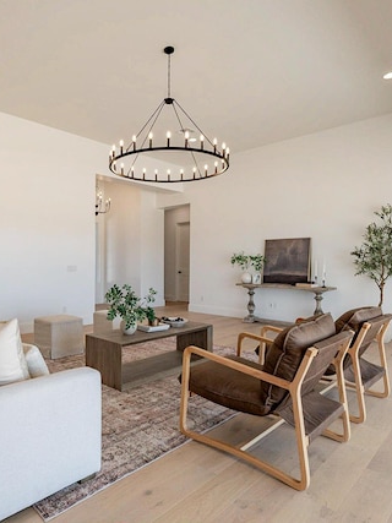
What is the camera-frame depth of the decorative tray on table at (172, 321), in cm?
379.5
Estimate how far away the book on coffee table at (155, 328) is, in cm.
353.8
